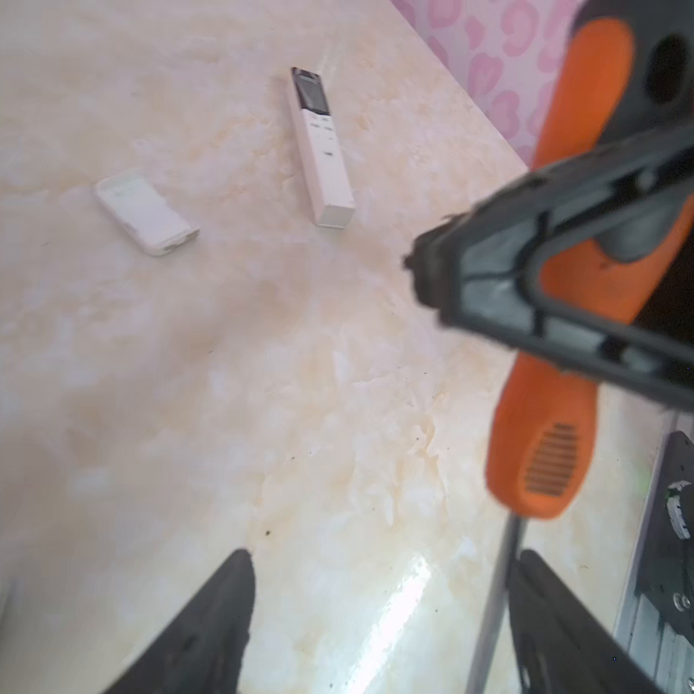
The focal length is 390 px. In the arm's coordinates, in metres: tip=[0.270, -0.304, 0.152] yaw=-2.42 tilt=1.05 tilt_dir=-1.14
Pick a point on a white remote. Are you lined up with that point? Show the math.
White remote: pixel (323, 161)
Where the gripper would land if lowered straight down: (253, 583)
Error right in the image ~ 0.007 m
Error up in the image ~ 0.288 m
Image right, in the arm's axes = (cos(yaw), sin(yaw)) = (cos(-2.42), sin(-2.42)) = (-0.751, -0.661)
Image up, in the arm's axes = (-sin(yaw), cos(yaw)) = (0.661, -0.751)
Move = error right * image right + error up * image up = 0.007 * (-0.751, -0.661) + 0.288 * (0.661, -0.751) = (0.185, -0.221) m
Target = tip + move = (0.270, -0.304) + (0.185, -0.221) = (0.455, -0.525) m
Length of the move = sqrt(0.185**2 + (-0.221)**2) = 0.288 m
Lined up (within 0.02 m)? 0.288 >= 0.02, so no
